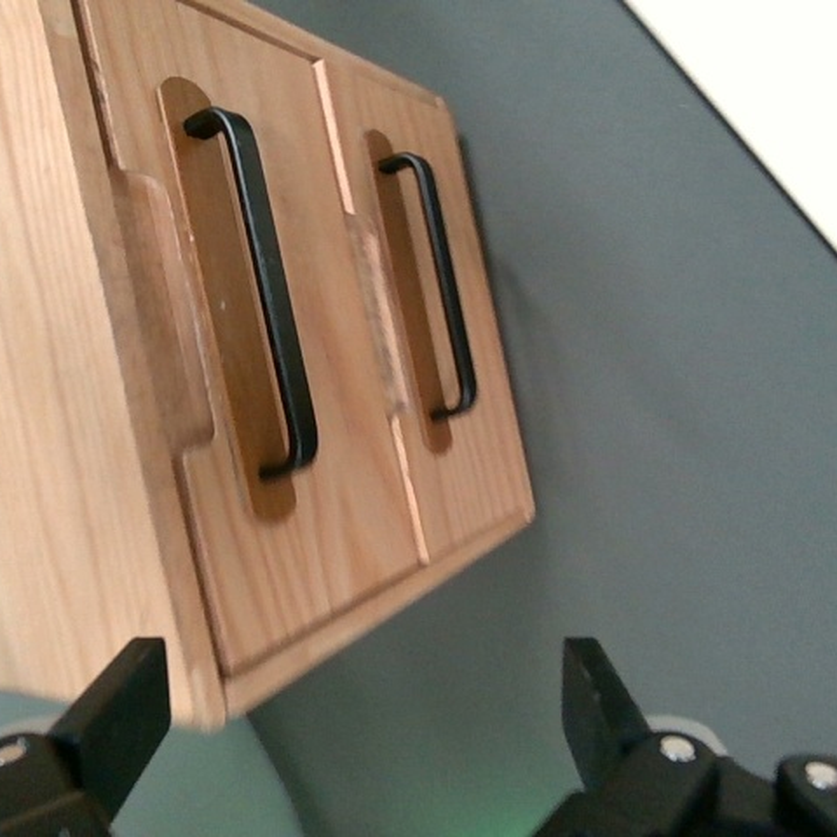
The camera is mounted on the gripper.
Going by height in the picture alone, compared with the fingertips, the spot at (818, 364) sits higher.
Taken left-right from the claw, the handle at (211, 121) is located 7.3cm left.
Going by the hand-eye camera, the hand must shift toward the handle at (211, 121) up.
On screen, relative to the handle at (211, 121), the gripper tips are lower.
